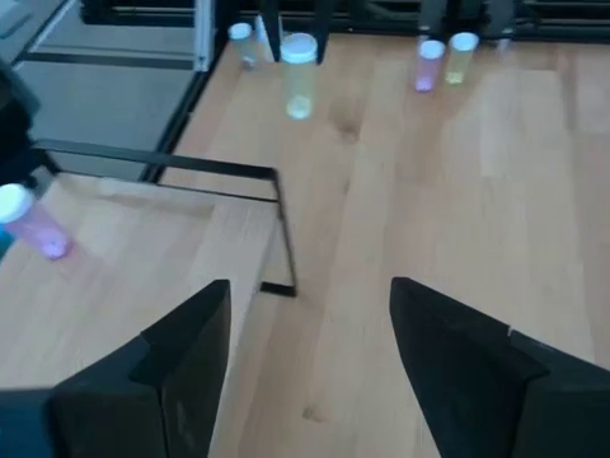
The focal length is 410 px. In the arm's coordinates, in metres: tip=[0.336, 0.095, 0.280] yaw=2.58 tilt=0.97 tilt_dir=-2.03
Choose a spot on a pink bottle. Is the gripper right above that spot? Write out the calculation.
Pink bottle: at (12, 208)
Where the gripper would land: (337, 436)
Gap right in the image ≈ -0.190 m
Gap up in the image ≈ 0.104 m
Image right, in the arm's axes = (cos(yaw), sin(yaw)) = (cos(2.58), sin(2.58)) = (-0.846, 0.533)
Image up, in the arm's axes = (-sin(yaw), cos(yaw)) = (-0.533, -0.846)
Move = gap right × image right + gap up × image up = -0.190 × (-0.846, 0.533) + 0.104 × (-0.533, -0.846) = (0.105, -0.189) m
Goal = tip + move = (0.336, 0.095) + (0.105, -0.189) = (0.441, -0.094) m
Length of the move = √(0.105² + (-0.189)²) = 0.216 m
Lined up (within 0.02 m)? 0.216 ≥ 0.02, so no
